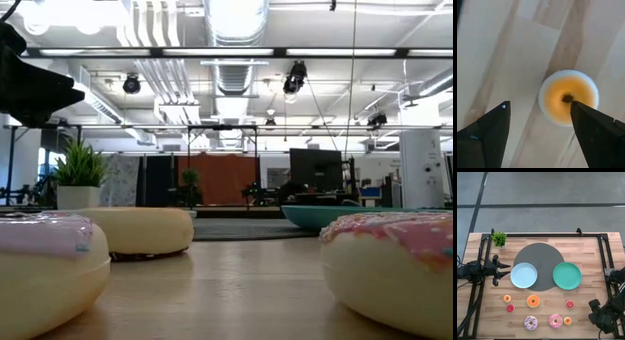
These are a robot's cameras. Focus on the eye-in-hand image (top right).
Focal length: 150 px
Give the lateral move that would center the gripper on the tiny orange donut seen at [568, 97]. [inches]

About 0.9 inches to the right.

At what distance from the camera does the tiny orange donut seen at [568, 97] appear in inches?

Close to 5.3 inches.

